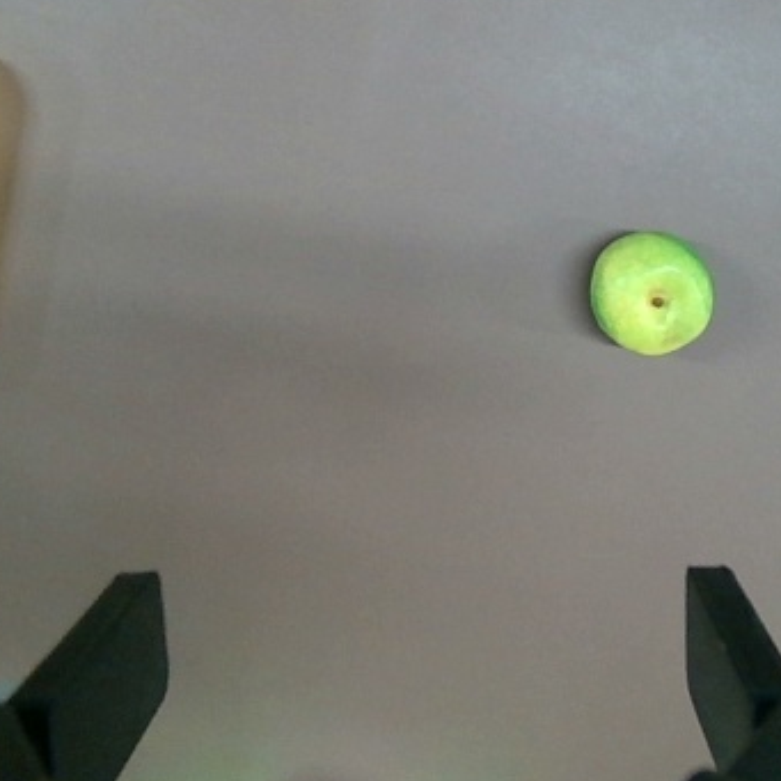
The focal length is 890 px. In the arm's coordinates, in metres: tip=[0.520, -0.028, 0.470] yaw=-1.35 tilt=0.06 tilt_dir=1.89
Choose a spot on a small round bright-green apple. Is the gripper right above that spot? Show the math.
Small round bright-green apple: at (649, 280)
Where the gripper would land: (502, 265)
Gap right in the picture ≈ 0.095 m
Gap up in the picture ≈ -0.002 m
Picture right, in the arm's axes = (cos(yaw), sin(yaw)) = (cos(-1.35), sin(-1.35)) = (0.219, -0.976)
Picture up, in the arm's axes = (-sin(yaw), cos(yaw)) = (0.976, 0.219)
Move = gap right * picture right + gap up * picture up = 0.095 * (0.219, -0.976) + (-0.002) * (0.976, 0.219) = (0.019, -0.093) m
New position = tip + move = (0.520, -0.028) + (0.019, -0.093) = (0.539, -0.121) m
Distance to move = sqrt(0.019^2 + (-0.093)^2) = 0.095 m
Lined up (within 0.02 m)? 0.095 >= 0.02, so no
